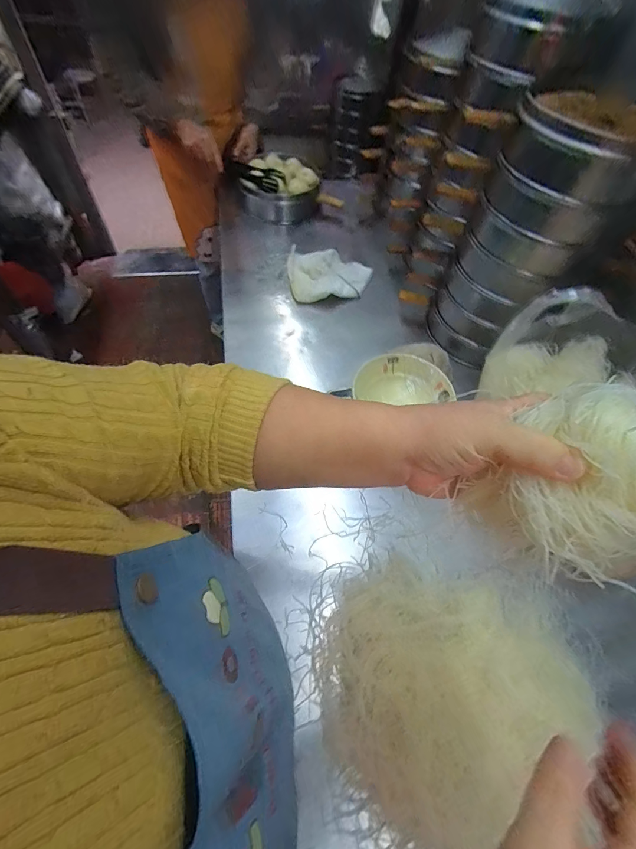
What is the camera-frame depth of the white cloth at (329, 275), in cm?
91.0
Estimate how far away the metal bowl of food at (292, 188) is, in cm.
105.8
